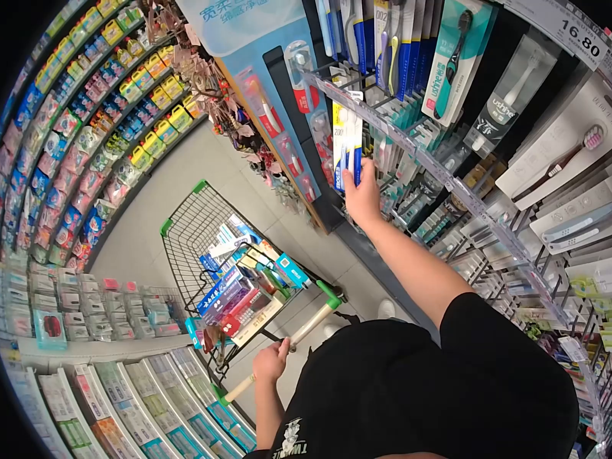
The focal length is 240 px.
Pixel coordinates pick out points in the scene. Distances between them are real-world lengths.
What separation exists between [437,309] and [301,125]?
0.568 meters

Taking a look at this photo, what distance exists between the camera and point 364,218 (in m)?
0.441

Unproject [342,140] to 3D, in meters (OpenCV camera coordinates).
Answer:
(0.070, -0.184, 0.457)

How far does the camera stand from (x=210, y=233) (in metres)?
1.298

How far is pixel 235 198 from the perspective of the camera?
2041 mm

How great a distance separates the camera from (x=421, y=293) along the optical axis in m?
0.376

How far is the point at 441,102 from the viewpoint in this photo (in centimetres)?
24.3

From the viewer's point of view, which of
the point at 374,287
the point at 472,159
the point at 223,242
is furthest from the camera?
the point at 374,287

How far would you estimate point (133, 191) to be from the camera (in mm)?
2453

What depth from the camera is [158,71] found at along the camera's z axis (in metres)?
1.601

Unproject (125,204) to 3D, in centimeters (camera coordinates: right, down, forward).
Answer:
(-251.9, -36.4, 251.6)

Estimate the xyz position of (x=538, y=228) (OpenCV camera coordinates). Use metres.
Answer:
(0.322, -0.006, 0.207)

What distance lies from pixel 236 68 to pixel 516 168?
0.494 meters

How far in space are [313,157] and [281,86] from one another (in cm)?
34.2

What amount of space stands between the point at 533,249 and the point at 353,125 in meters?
0.429

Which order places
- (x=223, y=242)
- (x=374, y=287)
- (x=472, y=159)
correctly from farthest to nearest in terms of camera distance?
(x=374, y=287) → (x=223, y=242) → (x=472, y=159)

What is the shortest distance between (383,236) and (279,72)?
41.5cm

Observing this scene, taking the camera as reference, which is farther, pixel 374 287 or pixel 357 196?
pixel 374 287

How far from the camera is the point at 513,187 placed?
0.723 feet

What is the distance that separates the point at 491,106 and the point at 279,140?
52.3cm

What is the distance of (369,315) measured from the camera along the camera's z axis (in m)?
1.433

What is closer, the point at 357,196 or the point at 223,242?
the point at 357,196
